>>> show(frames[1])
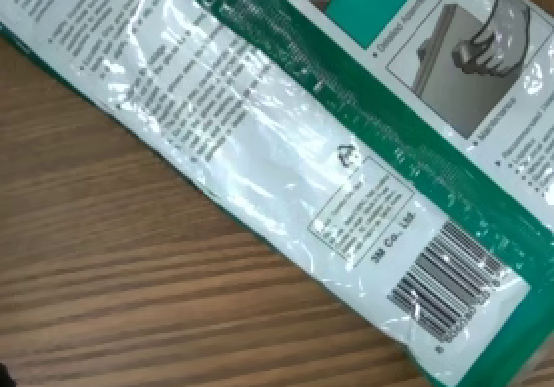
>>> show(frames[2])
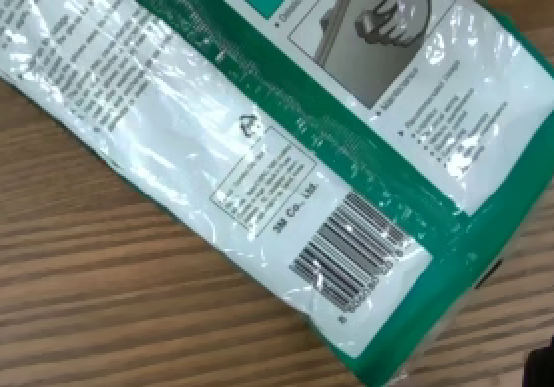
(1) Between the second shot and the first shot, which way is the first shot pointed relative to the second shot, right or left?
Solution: left
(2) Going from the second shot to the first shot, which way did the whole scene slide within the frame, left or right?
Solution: right
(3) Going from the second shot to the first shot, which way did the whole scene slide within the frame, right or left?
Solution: right
